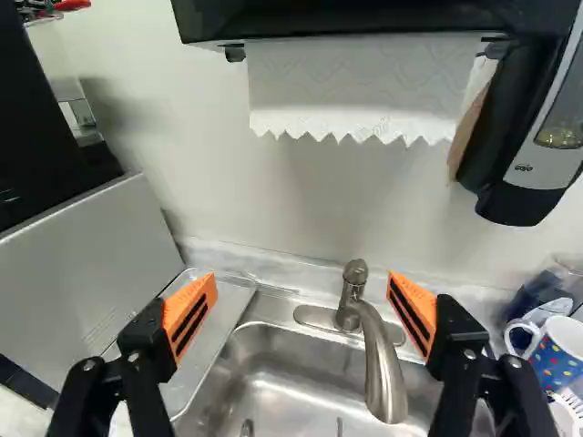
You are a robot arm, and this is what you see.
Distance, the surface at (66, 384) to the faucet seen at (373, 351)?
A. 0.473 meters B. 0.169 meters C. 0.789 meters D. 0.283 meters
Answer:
D
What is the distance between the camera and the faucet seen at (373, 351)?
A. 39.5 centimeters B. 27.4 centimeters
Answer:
B
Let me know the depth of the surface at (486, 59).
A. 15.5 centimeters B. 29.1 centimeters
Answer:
B
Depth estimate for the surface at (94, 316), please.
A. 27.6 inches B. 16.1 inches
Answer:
B
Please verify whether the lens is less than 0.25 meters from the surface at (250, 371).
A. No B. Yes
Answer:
A
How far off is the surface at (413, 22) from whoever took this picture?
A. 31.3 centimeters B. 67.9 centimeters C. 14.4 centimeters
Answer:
C
